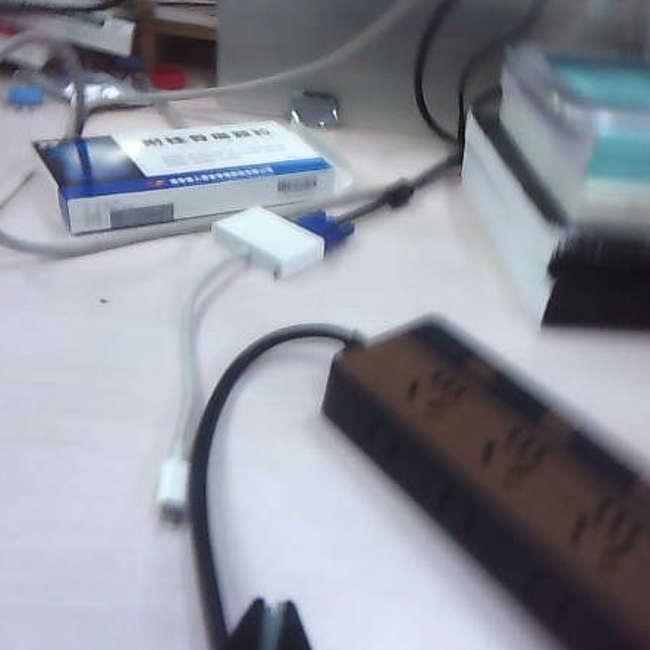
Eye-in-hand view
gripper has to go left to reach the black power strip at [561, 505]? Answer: No.
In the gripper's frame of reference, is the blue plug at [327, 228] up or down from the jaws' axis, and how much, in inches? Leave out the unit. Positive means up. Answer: -2.5
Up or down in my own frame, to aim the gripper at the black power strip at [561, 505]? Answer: down
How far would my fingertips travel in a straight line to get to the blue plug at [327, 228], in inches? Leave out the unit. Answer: 14.0
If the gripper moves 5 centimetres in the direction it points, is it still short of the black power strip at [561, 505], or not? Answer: Yes.
